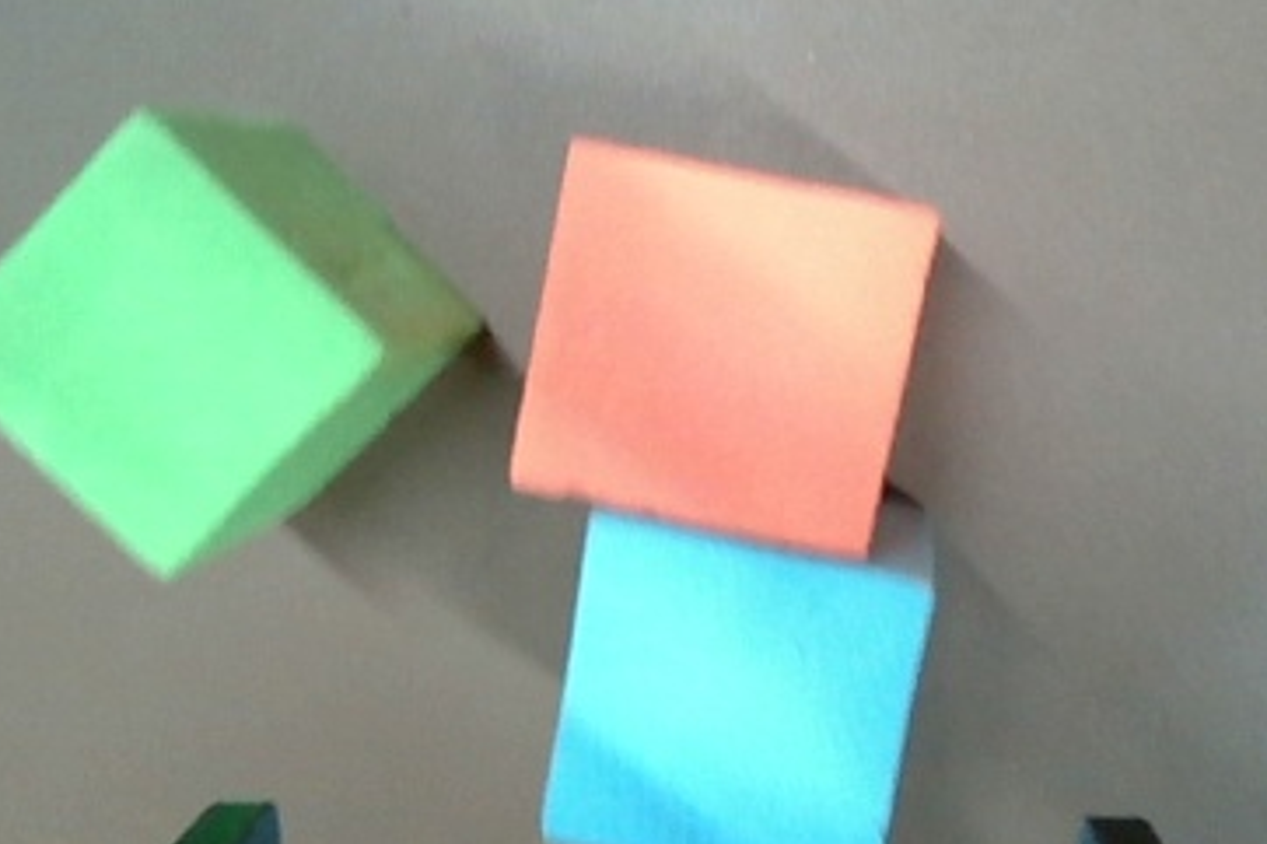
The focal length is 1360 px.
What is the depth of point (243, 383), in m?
0.23
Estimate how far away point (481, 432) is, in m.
0.29
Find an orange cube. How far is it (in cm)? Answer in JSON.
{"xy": [726, 344], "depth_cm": 22.6}
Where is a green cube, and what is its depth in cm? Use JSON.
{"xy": [194, 334], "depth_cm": 23.2}
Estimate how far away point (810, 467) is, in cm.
22.7
